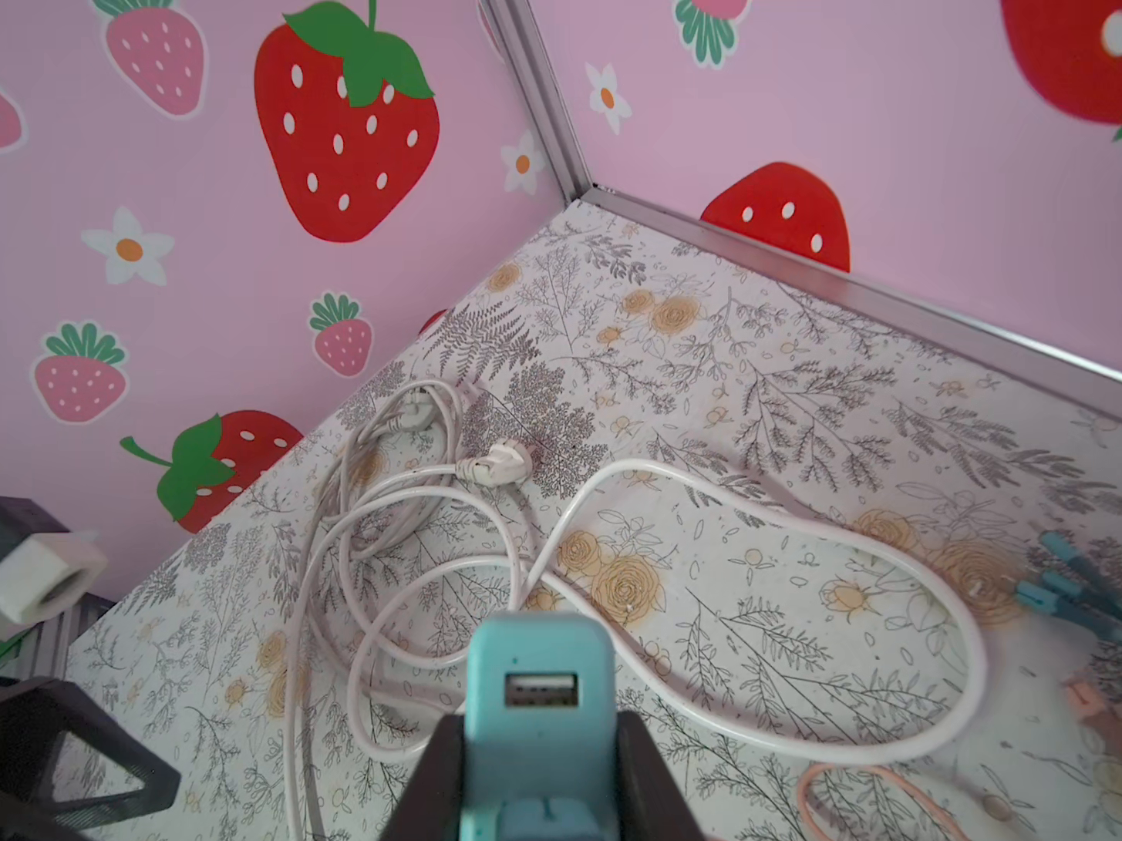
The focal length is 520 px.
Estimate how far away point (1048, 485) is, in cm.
25.6
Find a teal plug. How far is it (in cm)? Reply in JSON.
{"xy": [542, 836], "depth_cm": 7.5}
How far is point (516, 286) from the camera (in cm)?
54.6
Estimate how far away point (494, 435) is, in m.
0.440
